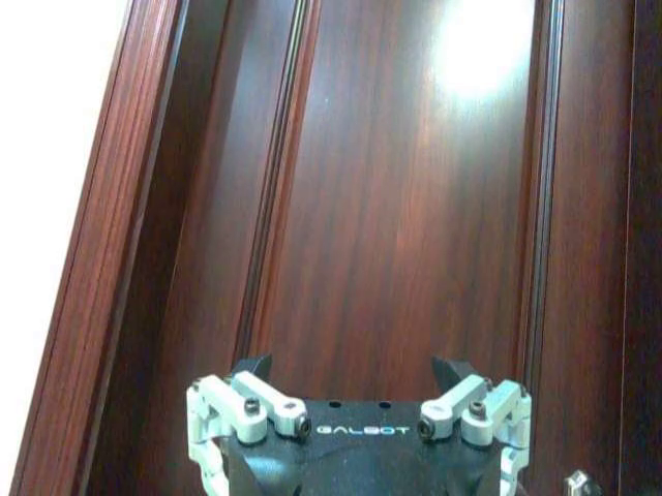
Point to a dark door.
<414, 207>

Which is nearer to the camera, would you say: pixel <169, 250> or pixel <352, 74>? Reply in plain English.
Of the two, pixel <169, 250> and pixel <352, 74>, the one nearest the camera is pixel <169, 250>.

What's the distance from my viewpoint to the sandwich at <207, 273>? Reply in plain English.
I'd need a view that shows the sandwich, and this one doesn't.

